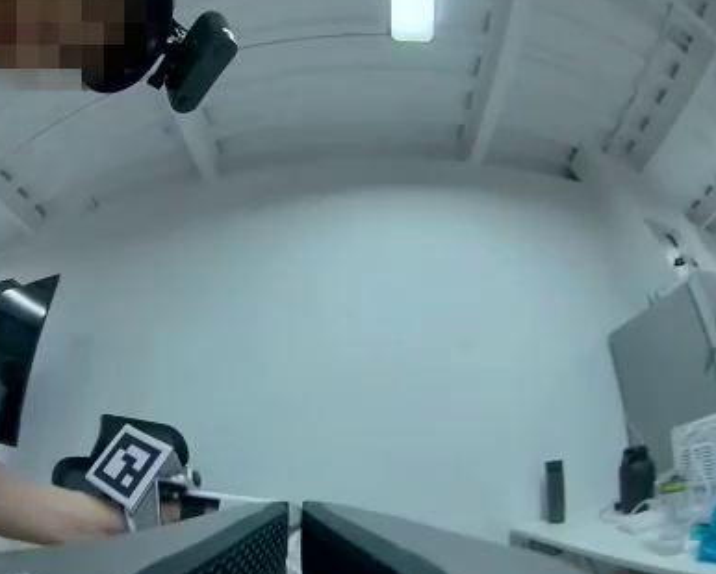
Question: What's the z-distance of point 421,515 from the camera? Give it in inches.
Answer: Approximately 29 in.

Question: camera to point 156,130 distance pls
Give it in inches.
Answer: Approximately 55 in.

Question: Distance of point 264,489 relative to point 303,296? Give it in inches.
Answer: Approximately 30 in.

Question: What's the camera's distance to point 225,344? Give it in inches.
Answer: Approximately 40 in.

